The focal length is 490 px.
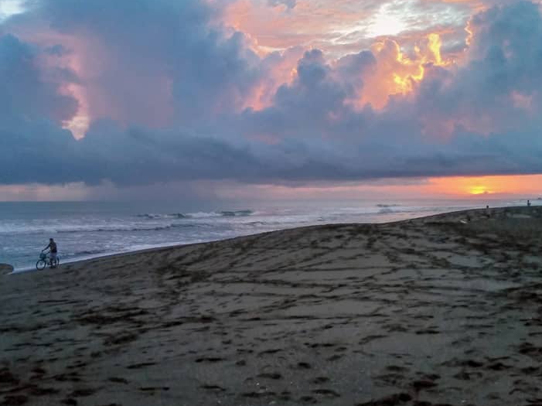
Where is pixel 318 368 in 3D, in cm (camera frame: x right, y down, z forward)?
(58, 203, 610)

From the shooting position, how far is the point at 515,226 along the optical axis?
20.2 meters

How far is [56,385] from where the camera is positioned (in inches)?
231

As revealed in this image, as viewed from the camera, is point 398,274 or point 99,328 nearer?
point 99,328

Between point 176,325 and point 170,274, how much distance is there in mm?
6759

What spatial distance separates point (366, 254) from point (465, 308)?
5980mm

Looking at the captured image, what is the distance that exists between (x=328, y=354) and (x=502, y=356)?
2147mm

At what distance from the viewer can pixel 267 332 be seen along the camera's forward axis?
26.0 ft

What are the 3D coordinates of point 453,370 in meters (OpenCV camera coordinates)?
(2.14, 1.96, 5.84)

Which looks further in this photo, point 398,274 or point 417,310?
point 398,274

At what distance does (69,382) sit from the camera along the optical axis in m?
5.96

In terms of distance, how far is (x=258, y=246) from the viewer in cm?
1766

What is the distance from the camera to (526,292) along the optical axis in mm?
9887

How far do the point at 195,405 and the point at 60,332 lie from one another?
197 inches

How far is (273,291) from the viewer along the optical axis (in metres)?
11.6

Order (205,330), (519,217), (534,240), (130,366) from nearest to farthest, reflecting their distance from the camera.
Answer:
(130,366) → (205,330) → (534,240) → (519,217)

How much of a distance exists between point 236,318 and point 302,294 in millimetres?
2247

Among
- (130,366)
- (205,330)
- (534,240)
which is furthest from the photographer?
(534,240)

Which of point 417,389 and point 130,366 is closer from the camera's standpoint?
point 417,389

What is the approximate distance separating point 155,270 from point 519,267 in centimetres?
1105

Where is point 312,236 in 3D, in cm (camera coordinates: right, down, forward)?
(152, 121, 1793)

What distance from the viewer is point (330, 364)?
20.4 feet

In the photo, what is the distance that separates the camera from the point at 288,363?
632 centimetres
